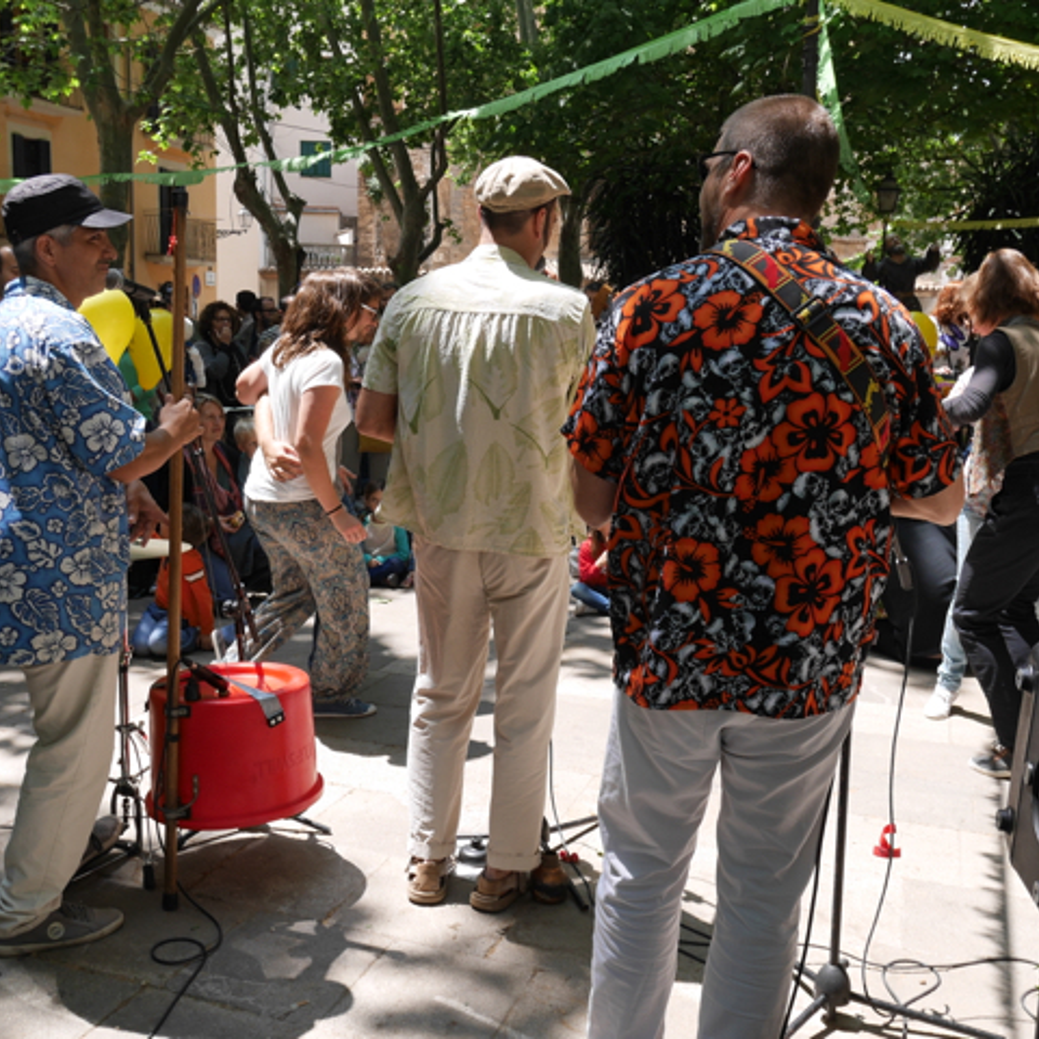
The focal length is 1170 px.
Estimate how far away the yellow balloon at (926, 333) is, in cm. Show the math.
Edges: (909, 310), (932, 356)
Real size ≈ 27.9 cm
Apparent size = √((932 − 909)² + (356 − 310)²) = 51 px
Distance from the camera = focal length × real size ÷ apparent size = 1170 × 27.9 ÷ 51 = 640.1 cm
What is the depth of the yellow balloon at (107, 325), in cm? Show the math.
Edges: (83, 300), (120, 356)
Real size ≈ 22.0 cm
Apparent size = √((120 − 83)² + (356 − 300)²) = 67 px
Distance from the camera = focal length × real size ÷ apparent size = 1170 × 22.0 ÷ 67 = 384.2 cm
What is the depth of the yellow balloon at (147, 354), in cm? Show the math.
Edges: (151, 309), (150, 389)
Real size ≈ 30.3 cm
Apparent size = √((151 − 150)² + (389 − 309)²) = 80 px
Distance from the camera = focal length × real size ÷ apparent size = 1170 × 30.3 ÷ 80 = 443.1 cm
